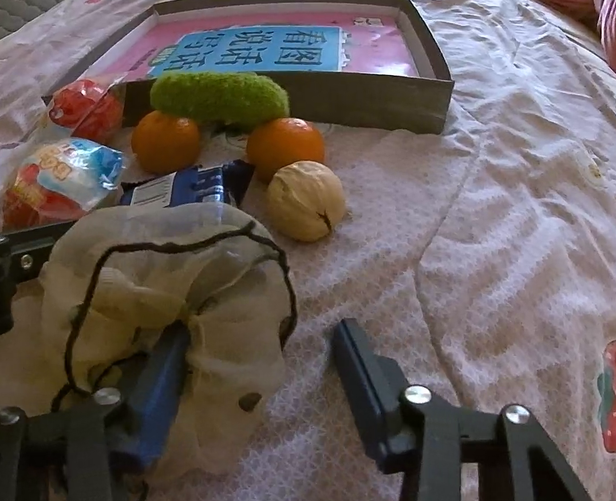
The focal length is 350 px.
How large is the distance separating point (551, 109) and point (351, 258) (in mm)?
256

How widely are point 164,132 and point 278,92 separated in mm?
67

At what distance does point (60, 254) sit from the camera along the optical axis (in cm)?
8.4

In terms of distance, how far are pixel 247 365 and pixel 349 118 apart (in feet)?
0.54

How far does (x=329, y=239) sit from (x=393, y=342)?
0.05 m

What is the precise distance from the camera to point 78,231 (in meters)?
0.09

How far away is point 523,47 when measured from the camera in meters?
0.32

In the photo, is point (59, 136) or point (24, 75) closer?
point (59, 136)

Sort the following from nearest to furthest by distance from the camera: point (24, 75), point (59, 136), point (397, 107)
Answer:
point (59, 136)
point (397, 107)
point (24, 75)

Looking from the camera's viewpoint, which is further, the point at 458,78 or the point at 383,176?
the point at 458,78

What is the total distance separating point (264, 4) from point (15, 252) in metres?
0.38

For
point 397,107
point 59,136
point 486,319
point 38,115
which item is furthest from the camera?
point 38,115

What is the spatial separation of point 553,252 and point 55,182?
0.24 m

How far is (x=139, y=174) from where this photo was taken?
18.1 centimetres

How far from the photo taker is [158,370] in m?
0.08

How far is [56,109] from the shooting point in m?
0.15

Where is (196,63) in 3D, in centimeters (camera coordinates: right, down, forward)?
(-9.3, -16.2, 26.2)

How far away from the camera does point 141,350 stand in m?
0.09

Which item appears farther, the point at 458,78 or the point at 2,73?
the point at 2,73

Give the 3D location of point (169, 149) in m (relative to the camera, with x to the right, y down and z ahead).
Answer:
(-0.074, -0.054, 0.173)

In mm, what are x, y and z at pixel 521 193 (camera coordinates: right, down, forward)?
(125, -31, 175)

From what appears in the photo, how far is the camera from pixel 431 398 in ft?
0.26

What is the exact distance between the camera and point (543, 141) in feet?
0.67
